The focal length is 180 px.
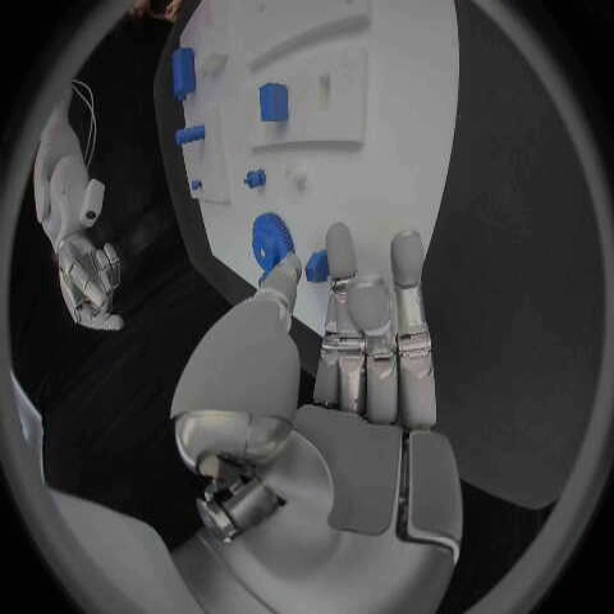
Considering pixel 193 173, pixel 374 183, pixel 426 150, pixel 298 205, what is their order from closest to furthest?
1. pixel 426 150
2. pixel 374 183
3. pixel 298 205
4. pixel 193 173

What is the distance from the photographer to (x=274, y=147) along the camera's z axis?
123 millimetres

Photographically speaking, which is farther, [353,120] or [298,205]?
[298,205]

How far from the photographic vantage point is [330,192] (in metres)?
0.118

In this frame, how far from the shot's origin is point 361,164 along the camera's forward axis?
0.097 meters

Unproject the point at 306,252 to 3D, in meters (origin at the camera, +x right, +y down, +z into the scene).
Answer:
(-0.003, -0.041, 0.158)

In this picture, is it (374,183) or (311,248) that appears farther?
(311,248)

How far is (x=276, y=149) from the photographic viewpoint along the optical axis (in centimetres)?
12.3

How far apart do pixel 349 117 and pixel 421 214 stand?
65mm

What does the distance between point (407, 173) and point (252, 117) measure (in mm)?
134

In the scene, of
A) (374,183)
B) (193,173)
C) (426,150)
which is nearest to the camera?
(426,150)

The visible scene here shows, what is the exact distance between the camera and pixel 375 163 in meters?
0.092

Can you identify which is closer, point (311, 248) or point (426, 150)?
point (426, 150)

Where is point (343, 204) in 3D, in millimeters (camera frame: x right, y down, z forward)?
(24, -61, 118)

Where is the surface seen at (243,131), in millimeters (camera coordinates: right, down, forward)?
(-65, -138, 130)

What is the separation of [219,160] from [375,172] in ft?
0.587

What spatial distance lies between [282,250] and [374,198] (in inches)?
3.40

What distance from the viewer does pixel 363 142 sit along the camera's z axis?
0.087 metres

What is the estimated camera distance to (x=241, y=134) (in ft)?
0.440

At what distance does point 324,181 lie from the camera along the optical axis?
116mm

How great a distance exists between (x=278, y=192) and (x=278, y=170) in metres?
0.016

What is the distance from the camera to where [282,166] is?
129 mm

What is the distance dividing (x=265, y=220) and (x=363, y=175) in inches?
3.71
